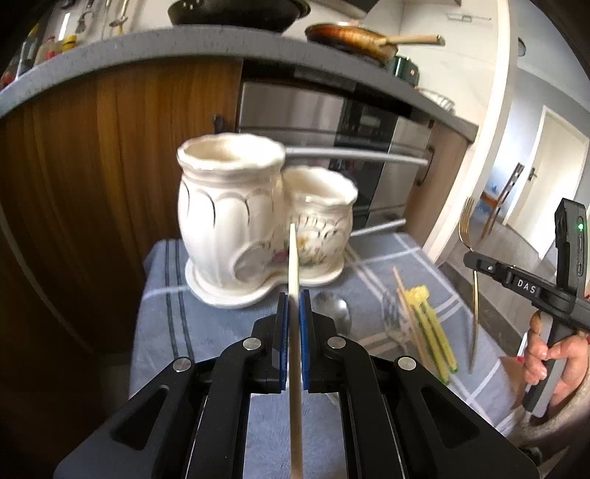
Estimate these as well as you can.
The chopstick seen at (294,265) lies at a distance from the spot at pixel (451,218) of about 44 in.
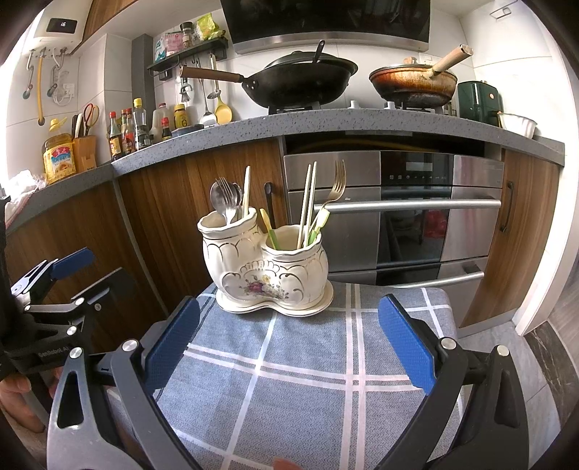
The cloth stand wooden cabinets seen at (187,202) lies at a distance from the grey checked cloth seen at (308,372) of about 17 in.
